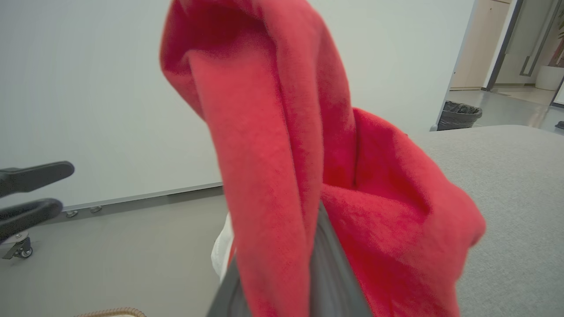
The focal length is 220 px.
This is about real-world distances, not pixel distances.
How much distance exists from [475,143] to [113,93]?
1.04 metres

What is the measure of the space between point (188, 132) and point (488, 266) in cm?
81.2

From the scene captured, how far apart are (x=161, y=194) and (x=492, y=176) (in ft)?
3.24

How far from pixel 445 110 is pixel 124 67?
136.0 cm

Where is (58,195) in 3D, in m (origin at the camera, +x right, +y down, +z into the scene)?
(-0.758, 0.123, 0.707)

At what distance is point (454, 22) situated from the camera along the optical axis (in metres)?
0.86

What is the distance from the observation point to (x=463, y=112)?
1.21 m

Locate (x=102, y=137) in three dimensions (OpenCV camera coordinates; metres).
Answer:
(-0.585, -0.071, 0.693)

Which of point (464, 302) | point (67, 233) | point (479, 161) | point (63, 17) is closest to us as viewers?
point (464, 302)

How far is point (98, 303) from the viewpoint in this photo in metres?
0.54

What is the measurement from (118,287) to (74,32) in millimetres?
715

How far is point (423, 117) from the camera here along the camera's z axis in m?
1.04

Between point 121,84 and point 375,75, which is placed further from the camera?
point 375,75

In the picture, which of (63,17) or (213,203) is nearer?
(63,17)

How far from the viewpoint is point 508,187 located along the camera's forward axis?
14.62 inches

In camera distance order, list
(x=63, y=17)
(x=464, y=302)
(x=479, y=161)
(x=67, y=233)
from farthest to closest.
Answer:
(x=67, y=233), (x=63, y=17), (x=479, y=161), (x=464, y=302)

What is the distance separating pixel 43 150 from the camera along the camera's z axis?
65.5 centimetres

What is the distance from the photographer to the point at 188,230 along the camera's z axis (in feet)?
2.50

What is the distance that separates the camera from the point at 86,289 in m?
0.57

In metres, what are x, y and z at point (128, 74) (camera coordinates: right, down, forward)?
(-0.462, -0.258, 0.643)

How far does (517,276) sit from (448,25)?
1.02 metres

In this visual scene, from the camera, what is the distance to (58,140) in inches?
25.86

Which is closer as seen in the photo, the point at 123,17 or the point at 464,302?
the point at 464,302
